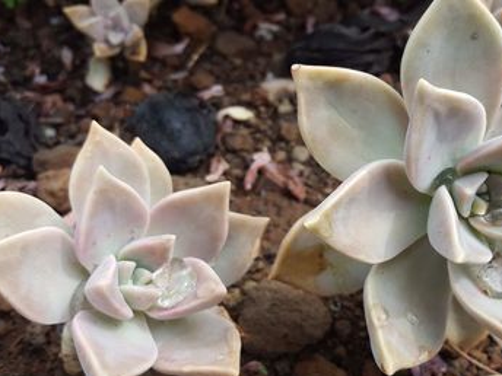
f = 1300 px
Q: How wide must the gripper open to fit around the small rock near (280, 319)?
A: Approximately 2.4 centimeters.
